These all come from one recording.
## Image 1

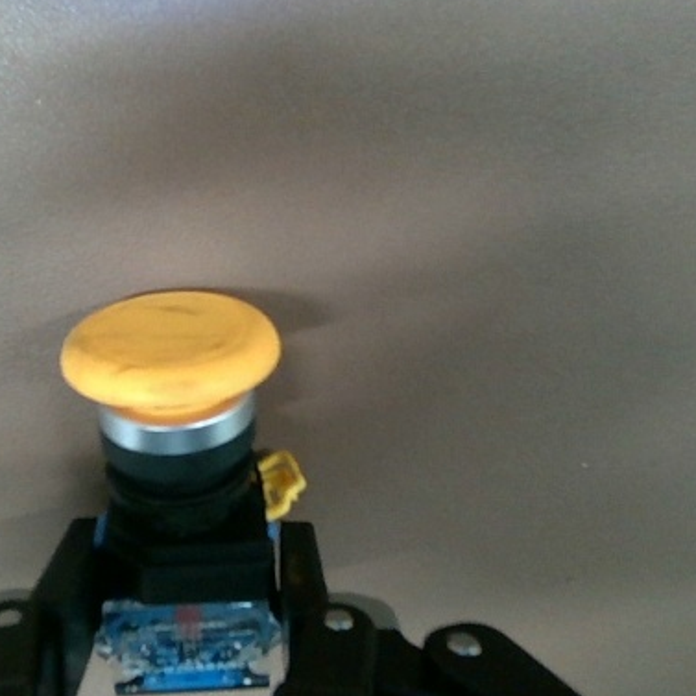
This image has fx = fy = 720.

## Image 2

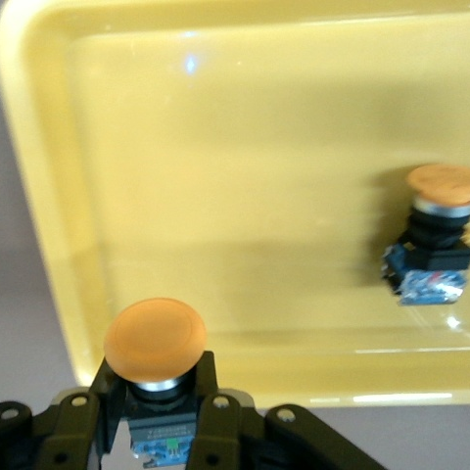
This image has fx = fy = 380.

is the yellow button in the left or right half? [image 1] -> left
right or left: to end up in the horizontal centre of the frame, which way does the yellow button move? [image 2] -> left
